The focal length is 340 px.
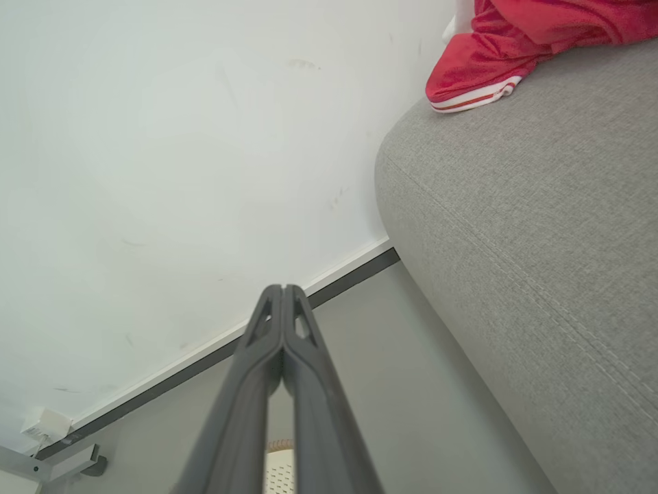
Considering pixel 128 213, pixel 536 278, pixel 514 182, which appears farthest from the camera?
pixel 128 213

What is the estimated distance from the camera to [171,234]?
59.9 centimetres

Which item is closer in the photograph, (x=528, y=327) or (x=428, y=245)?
(x=528, y=327)

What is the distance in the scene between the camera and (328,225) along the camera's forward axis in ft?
2.193

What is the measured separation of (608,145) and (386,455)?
463 mm

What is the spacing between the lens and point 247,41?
47.6 centimetres

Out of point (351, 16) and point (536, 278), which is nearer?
point (536, 278)

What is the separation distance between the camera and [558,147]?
0.809 feet

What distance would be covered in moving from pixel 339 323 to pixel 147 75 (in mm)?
556

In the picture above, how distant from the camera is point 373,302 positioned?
2.320 ft

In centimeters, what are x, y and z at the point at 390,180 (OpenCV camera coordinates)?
(6.9, -7.7, 40.5)

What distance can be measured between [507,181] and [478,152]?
0.048m

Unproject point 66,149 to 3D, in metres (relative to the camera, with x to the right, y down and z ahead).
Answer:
(-0.412, -0.157, 0.481)

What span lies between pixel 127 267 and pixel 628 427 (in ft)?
2.319

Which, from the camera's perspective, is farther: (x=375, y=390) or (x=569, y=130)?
(x=375, y=390)

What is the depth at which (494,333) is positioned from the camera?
247 mm

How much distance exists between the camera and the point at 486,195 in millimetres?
271

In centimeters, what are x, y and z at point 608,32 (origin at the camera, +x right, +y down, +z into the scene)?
(19.2, -14.7, 24.8)

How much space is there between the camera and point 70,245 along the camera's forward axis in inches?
22.05

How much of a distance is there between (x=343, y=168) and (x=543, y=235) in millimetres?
427

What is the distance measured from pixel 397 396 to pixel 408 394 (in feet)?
0.061

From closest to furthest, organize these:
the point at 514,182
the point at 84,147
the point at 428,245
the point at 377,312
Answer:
1. the point at 514,182
2. the point at 428,245
3. the point at 84,147
4. the point at 377,312

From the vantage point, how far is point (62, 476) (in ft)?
2.225
